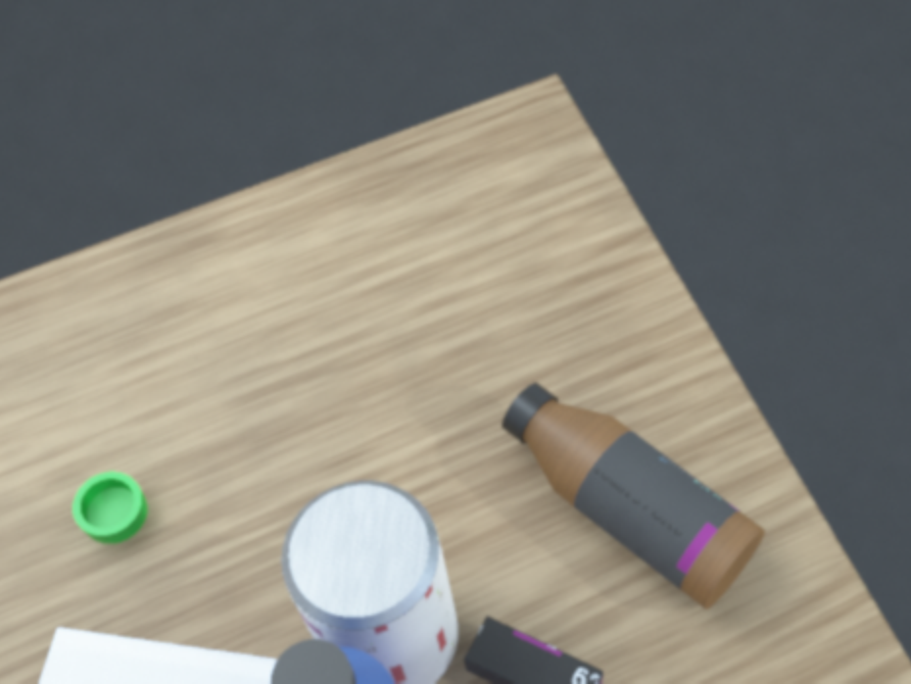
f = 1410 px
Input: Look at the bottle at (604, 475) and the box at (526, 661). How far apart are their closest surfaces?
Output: About 54mm
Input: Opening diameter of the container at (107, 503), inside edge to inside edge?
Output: About 27mm
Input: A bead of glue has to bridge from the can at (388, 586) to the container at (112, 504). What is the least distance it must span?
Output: About 110mm
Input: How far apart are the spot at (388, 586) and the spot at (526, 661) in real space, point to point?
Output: About 115mm
